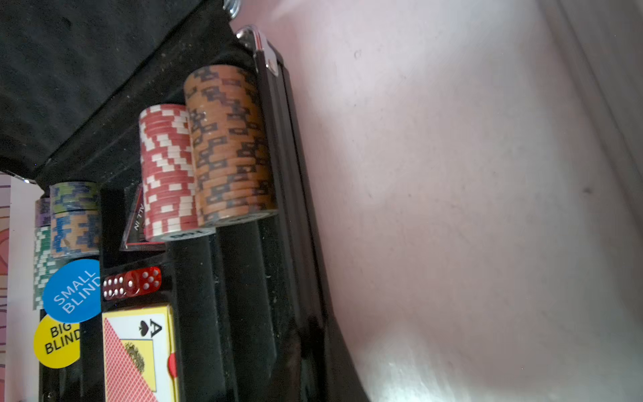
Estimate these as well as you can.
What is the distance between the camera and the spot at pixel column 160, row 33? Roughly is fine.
Somewhere near 4 in.
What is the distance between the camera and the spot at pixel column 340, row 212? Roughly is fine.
Somewhere near 5 in.
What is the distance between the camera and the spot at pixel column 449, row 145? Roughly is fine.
Somewhere near 4 in.
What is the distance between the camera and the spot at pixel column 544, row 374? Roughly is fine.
Somewhere near 3 in.
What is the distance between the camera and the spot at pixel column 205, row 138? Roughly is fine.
Somewhere near 4 in.
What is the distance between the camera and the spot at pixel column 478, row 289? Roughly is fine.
Somewhere near 4 in.
